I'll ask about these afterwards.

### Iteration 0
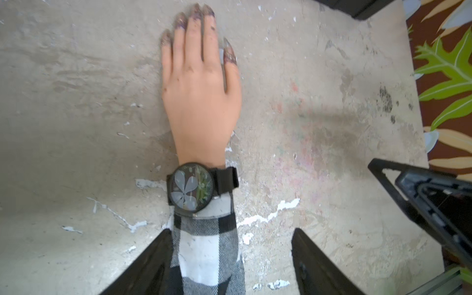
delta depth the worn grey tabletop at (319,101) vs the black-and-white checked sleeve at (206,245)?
About 14.5 centimetres
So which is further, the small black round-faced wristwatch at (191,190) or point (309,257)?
The small black round-faced wristwatch at (191,190)
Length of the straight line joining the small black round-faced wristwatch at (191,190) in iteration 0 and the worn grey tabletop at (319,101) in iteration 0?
About 26.3 centimetres

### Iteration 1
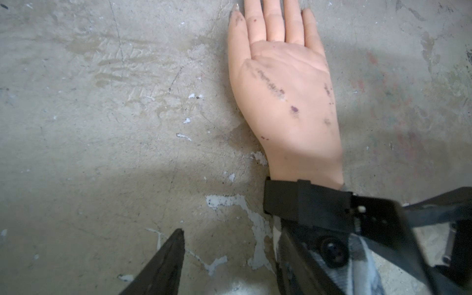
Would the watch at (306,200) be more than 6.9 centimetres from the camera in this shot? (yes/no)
Yes

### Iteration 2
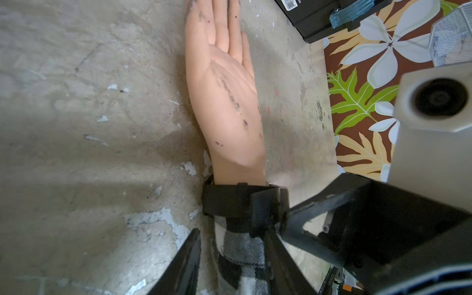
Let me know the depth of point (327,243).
About 12.3 centimetres
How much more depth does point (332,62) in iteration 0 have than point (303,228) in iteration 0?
About 7.0 centimetres
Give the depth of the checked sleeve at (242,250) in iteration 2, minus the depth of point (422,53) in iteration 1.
-13.6 centimetres
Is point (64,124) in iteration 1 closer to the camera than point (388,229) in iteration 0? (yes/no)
Yes
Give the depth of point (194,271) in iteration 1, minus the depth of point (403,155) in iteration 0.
-26.8 centimetres
